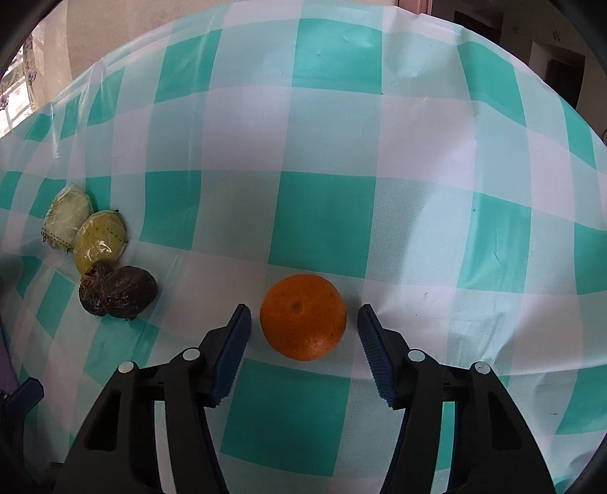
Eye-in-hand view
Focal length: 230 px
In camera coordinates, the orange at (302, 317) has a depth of 96 millimeters.
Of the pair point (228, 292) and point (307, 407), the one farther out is point (228, 292).
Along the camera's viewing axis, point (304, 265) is 134 millimeters out.
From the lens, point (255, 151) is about 132 millimeters away.
